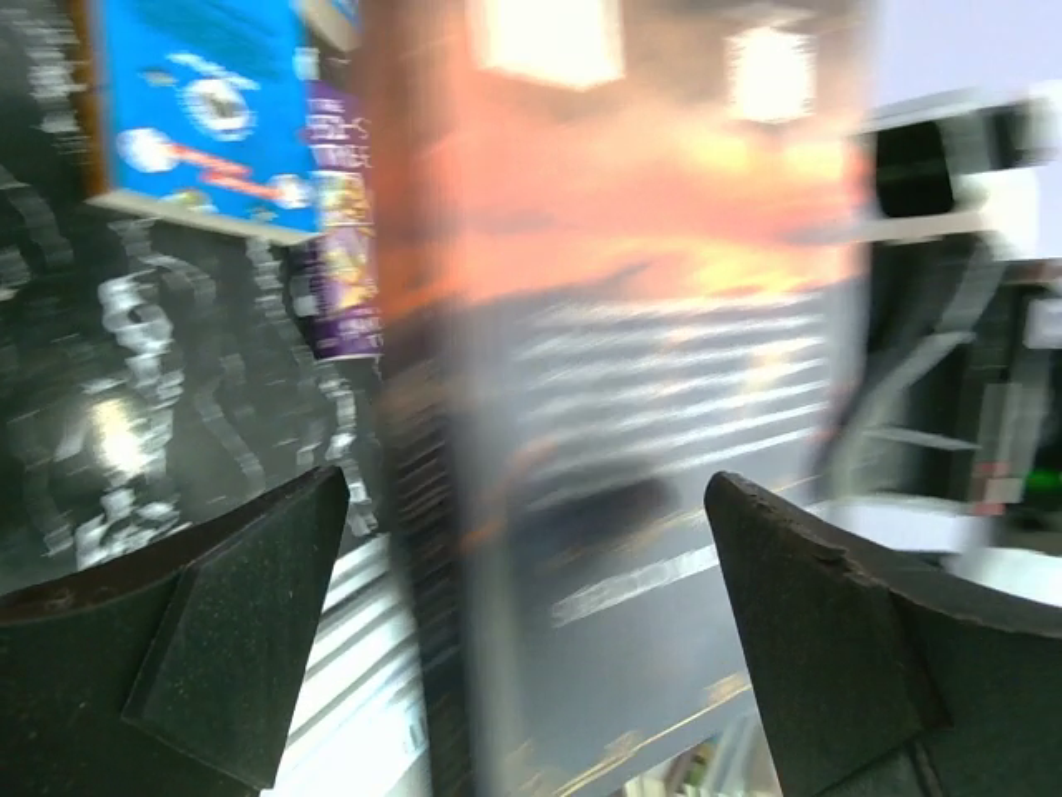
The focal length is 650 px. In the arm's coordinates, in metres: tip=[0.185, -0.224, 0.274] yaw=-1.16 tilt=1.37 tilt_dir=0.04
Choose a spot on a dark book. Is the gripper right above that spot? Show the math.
Dark book: at (609, 327)
Spot straight below the gripper: (525, 488)
Gap right in the image ≈ -0.009 m (measured parallel to the ground, though from here the point appears right of the landing spot)
Gap up in the image ≈ 0.031 m
Image right, in the arm's axes = (cos(yaw), sin(yaw)) = (cos(-1.16), sin(-1.16)) = (0.399, -0.917)
Image up, in the arm's axes = (-sin(yaw), cos(yaw)) = (0.917, 0.399)
Move = gap right * image right + gap up * image up = -0.009 * (0.399, -0.917) + 0.031 * (0.917, 0.399) = (0.025, 0.021) m
New position = tip + move = (0.185, -0.224) + (0.025, 0.021) = (0.210, -0.203) m
Distance to move = sqrt(0.025^2 + 0.021^2) = 0.033 m
Lined up (within 0.02 m)? 0.033 >= 0.02, so no
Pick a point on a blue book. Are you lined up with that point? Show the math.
Blue book: at (201, 98)
Spot straight below the gripper: (525, 488)
Gap right in the image ≈ 0.045 m (measured parallel to the ground, though from here the point appears left of the landing spot)
Gap up in the image ≈ 0.250 m
Image right, in the arm's axes = (cos(yaw), sin(yaw)) = (cos(-1.16), sin(-1.16)) = (0.399, -0.917)
Image up, in the arm's axes = (-sin(yaw), cos(yaw)) = (0.917, 0.399)
Move = gap right * image right + gap up * image up = 0.045 * (0.399, -0.917) + 0.250 * (0.917, 0.399) = (0.247, 0.058) m
New position = tip + move = (0.185, -0.224) + (0.247, 0.058) = (0.432, -0.166) m
Distance to move = sqrt(0.247^2 + 0.058^2) = 0.254 m
Lined up (within 0.02 m)? 0.254 >= 0.02, so no
